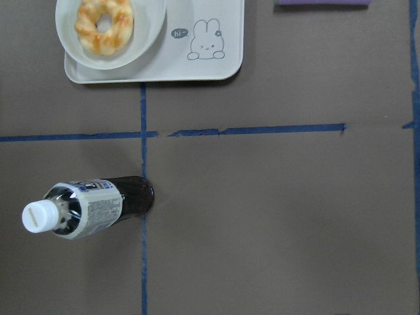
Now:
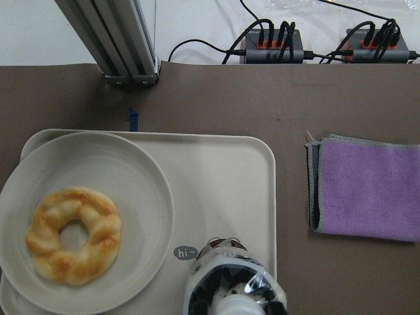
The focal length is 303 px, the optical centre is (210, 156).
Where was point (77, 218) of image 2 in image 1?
[105, 10]
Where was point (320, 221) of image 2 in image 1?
out of view
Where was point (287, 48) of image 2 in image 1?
out of view
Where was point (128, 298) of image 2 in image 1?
[137, 56]
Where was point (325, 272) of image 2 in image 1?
[285, 37]
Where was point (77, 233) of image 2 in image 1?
[106, 24]
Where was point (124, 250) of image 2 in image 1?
[137, 33]
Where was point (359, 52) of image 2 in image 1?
out of view
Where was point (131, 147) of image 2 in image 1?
out of view
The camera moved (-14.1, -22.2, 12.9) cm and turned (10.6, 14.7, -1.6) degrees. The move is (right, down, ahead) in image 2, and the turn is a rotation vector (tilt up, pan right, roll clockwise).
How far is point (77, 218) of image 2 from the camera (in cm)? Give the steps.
Match in image 1: (105, 10)
Lens distortion: small
With the camera's turn undone = (105, 10) rotated by (-10.6, -14.7, 1.6) degrees = (23, 57)
Disparity in y = 57 − 218 = -161 px
Pixels from centre = 57 − 156 = -99 px
Depth = (focal length × move down − pixels from centre × move ahead) ÷ disparity = (303 × (-22.2) − (-99) × 12.9) ÷ (-161) = (-6726.6 − (-1277.1)) ÷ (-161) = -5449.5 ÷ (-161) = 33.8 cm
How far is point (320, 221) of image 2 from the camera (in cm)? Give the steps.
Match in image 1: out of view, so can't triangulate
Depth by eye ≈ 34.3 cm
